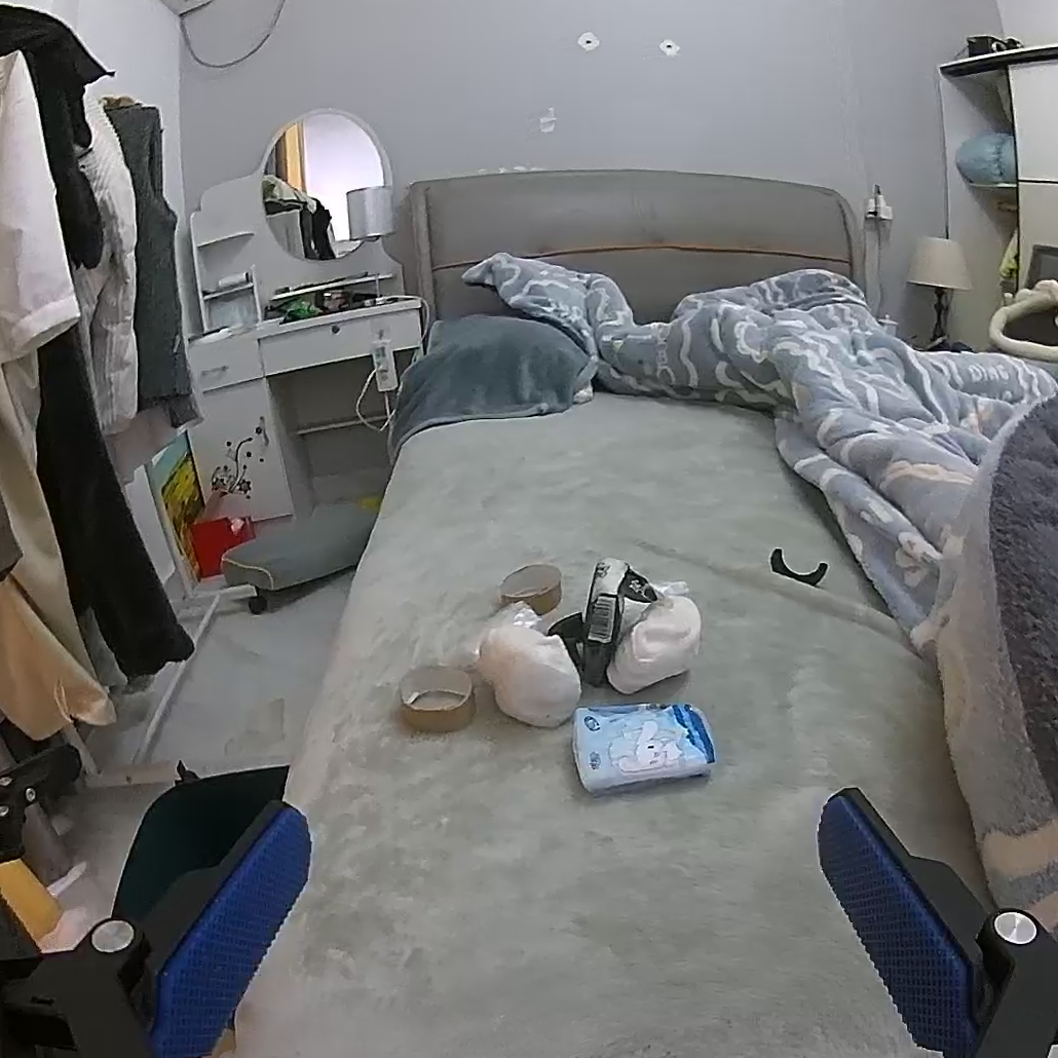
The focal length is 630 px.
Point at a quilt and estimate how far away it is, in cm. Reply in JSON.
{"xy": [874, 408], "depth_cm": 74.1}
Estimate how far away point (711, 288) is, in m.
1.78
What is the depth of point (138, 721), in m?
1.08
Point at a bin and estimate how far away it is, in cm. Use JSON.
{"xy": [196, 839], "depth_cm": 58.3}
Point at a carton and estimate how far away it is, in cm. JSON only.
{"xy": [604, 615], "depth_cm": 39.1}
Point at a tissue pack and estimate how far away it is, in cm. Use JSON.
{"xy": [645, 749], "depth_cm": 33.6}
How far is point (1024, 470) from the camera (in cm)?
26.6
